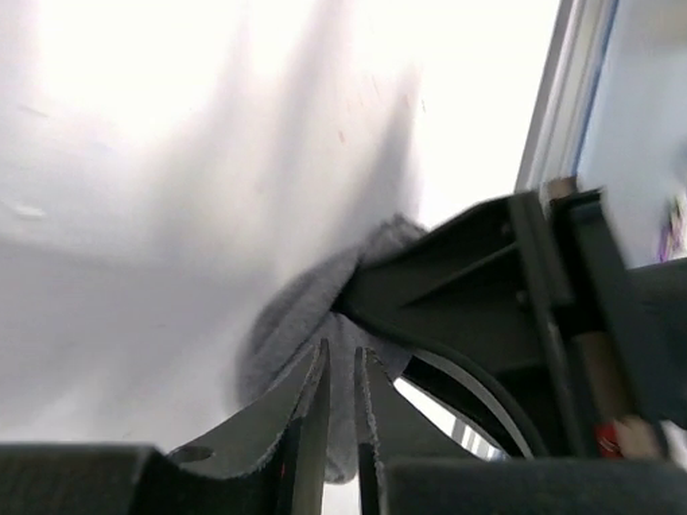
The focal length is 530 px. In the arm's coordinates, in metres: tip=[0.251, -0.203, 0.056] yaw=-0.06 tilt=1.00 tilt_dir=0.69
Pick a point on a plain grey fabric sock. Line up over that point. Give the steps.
Plain grey fabric sock: pixel (298, 320)
Going straight down, the gripper lands at: (234, 316)
Error right in the image: about 0.024 m
Error up in the image: about -0.006 m
Image right, in the arm's axes = (cos(yaw), sin(yaw)) = (cos(-0.06), sin(-0.06)) = (0.998, -0.060)
Image up, in the arm's axes = (-sin(yaw), cos(yaw)) = (0.060, 0.998)
Move = error right * image right + error up * image up = 0.024 * (0.998, -0.060) + (-0.006) * (0.060, 0.998) = (0.024, -0.007) m
New position = tip + move = (0.251, -0.203) + (0.024, -0.007) = (0.275, -0.210) m
Length of the move = sqrt(0.024^2 + (-0.007)^2) = 0.025 m
Lined up before the move (within 0.02 m)? 0.025 >= 0.02, so no
